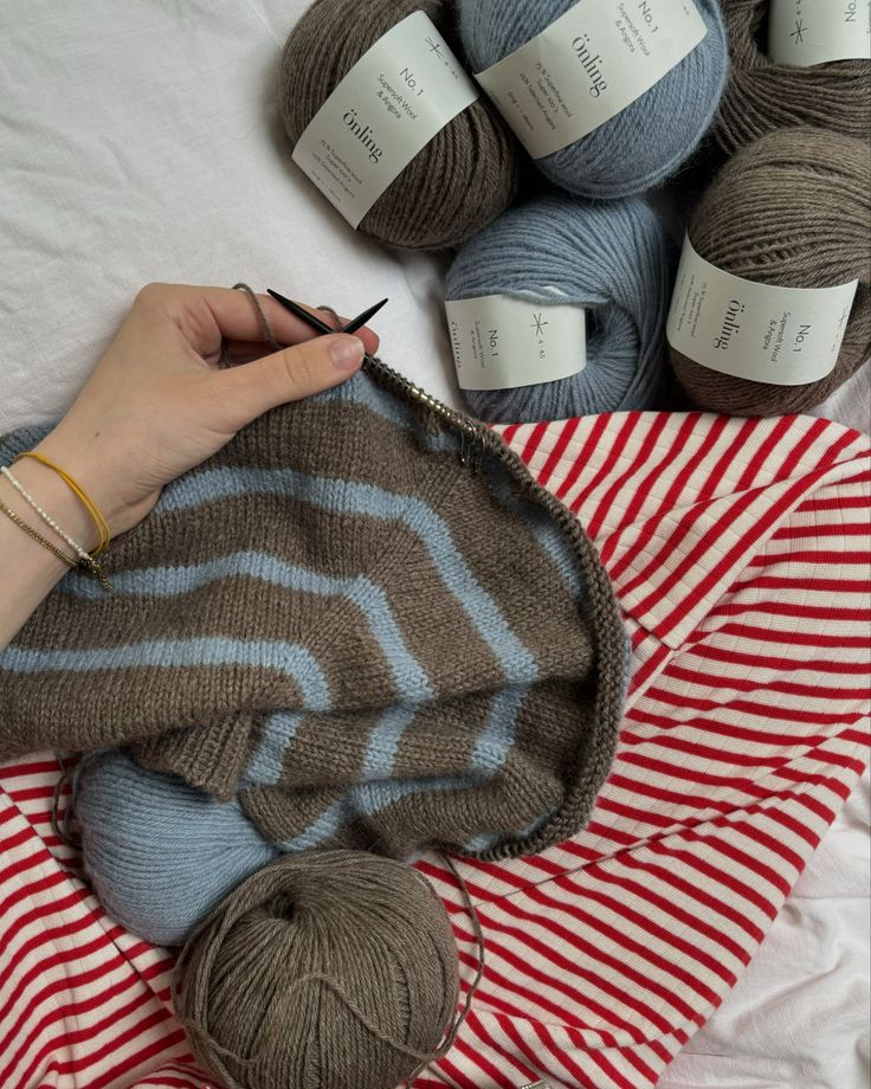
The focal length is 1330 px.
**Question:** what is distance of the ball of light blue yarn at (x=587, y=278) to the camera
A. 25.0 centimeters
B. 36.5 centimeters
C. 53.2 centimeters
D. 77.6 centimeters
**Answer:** C

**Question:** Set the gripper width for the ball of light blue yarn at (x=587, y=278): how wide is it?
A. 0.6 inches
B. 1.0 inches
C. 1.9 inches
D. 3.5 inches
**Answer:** D

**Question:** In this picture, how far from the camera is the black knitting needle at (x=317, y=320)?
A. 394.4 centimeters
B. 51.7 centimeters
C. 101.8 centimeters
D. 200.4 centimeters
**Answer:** B

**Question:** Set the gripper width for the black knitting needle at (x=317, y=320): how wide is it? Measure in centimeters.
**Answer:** 0.4 centimeters.

